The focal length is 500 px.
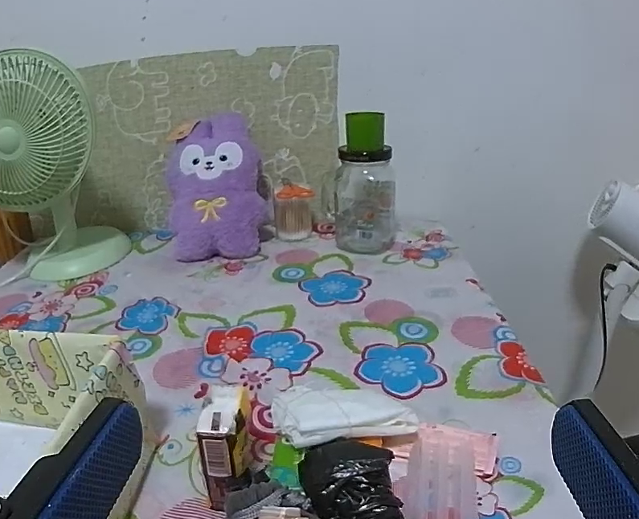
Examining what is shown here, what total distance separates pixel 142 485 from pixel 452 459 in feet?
0.70

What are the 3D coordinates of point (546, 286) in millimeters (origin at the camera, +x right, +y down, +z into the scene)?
(420, 50, 853)

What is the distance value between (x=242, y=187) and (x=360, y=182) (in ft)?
0.53

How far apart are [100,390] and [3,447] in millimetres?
152

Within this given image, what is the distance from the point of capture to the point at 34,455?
1.028 ft

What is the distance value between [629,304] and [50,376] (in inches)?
31.06

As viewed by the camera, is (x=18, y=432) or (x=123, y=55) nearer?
(x=18, y=432)

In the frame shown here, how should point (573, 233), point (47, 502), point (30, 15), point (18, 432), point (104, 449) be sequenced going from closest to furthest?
1. point (47, 502)
2. point (104, 449)
3. point (18, 432)
4. point (30, 15)
5. point (573, 233)

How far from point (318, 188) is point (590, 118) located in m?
0.48

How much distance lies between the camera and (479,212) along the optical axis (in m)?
0.80

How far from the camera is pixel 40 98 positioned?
506mm

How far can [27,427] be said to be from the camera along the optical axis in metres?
0.33

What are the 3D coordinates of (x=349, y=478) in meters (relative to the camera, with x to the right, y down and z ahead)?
(0.015, 0.121, 0.255)

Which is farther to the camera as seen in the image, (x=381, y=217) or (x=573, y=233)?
(x=573, y=233)

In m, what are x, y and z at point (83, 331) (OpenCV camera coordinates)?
(-0.262, 0.079, 0.503)

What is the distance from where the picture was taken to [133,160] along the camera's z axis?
75.5 cm

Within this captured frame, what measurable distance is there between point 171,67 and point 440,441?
0.65 metres

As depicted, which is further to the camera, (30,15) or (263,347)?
(30,15)

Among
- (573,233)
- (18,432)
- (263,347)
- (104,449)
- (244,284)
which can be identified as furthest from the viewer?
(573,233)

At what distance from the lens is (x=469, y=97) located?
0.72 metres

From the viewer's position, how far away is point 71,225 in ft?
2.19

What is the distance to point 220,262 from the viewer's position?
25.92 inches

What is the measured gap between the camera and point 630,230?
0.63 meters
